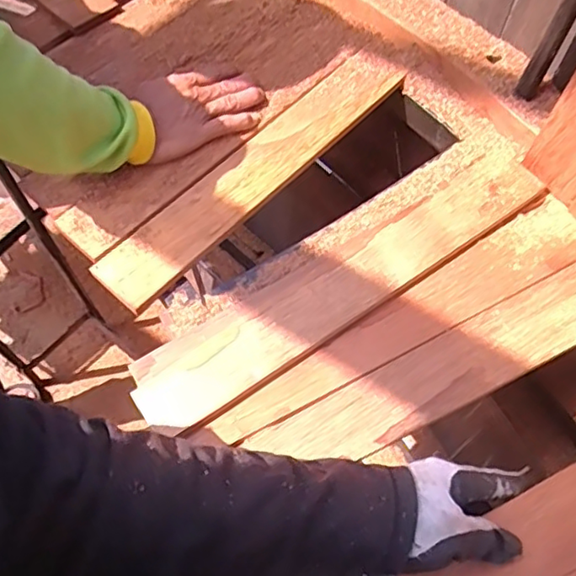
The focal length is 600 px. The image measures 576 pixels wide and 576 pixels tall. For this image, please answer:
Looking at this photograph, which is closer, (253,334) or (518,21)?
(253,334)

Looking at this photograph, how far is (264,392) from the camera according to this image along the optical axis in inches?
19.54

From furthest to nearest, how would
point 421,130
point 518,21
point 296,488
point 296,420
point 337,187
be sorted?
point 337,187 > point 421,130 > point 518,21 > point 296,420 > point 296,488

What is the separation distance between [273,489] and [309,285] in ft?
0.67

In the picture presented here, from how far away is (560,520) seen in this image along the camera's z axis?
17.43 inches

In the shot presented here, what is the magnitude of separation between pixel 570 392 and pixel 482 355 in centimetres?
24.6

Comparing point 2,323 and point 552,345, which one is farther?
point 2,323

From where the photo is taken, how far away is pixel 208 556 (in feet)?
1.14

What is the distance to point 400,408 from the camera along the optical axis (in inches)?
19.13

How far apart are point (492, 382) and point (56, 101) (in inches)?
16.75

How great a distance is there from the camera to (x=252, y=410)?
488mm

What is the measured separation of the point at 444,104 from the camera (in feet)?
2.18

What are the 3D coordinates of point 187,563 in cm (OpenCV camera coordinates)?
(-5.7, 15.7, 34.3)

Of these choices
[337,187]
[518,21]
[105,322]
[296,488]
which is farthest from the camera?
[105,322]

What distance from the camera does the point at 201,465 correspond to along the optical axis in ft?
1.22

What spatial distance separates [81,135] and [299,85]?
0.850 feet

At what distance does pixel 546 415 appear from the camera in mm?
704

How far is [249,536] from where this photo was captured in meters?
0.35

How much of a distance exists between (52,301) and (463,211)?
3.923 feet

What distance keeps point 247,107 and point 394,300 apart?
26.7 cm

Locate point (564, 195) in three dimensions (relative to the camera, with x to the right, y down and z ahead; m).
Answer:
(0.266, -0.089, 0.580)

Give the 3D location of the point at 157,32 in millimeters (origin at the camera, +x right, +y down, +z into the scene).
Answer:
(-157, -308, 727)
